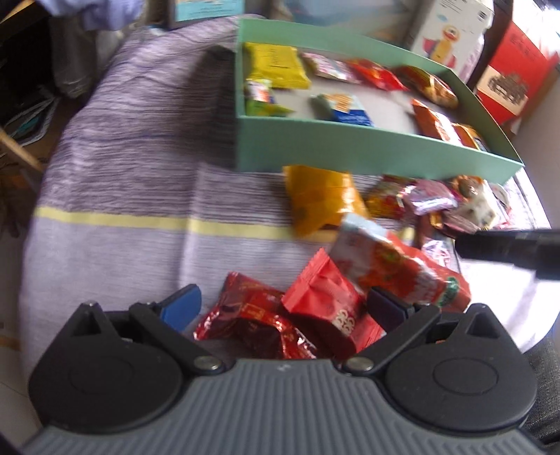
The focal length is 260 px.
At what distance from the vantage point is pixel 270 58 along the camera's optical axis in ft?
0.90

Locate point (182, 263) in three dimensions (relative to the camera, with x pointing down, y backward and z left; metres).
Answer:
(0.025, -0.161, 0.066)

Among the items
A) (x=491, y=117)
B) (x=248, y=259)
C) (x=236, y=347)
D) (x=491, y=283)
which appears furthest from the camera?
(x=491, y=117)

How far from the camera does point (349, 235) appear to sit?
0.16m

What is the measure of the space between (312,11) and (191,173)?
473 mm

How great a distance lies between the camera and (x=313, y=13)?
40.8cm

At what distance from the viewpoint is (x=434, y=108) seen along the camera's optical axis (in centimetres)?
33.7

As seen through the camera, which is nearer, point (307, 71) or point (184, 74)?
point (184, 74)

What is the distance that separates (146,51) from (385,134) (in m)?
0.34

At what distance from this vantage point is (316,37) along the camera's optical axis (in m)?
0.30

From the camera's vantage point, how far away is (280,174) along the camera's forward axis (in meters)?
0.21

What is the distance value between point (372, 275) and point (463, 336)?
0.318 feet

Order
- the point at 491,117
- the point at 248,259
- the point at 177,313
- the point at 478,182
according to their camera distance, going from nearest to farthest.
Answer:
1. the point at 177,313
2. the point at 248,259
3. the point at 478,182
4. the point at 491,117

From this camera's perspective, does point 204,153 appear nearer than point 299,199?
No

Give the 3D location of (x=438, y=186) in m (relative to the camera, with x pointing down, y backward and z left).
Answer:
(-0.040, -0.234, -0.162)

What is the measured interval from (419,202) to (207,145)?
0.643 feet

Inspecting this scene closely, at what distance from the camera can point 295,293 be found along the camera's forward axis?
0.410ft

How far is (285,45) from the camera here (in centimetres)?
31.3

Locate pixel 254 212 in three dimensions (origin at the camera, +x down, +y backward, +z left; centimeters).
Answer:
(-0.9, -19.1, 2.0)

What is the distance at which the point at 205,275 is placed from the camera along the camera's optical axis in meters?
0.16

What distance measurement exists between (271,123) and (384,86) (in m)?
0.25

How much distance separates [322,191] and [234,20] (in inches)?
16.32

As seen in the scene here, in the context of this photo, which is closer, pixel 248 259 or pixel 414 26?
pixel 248 259
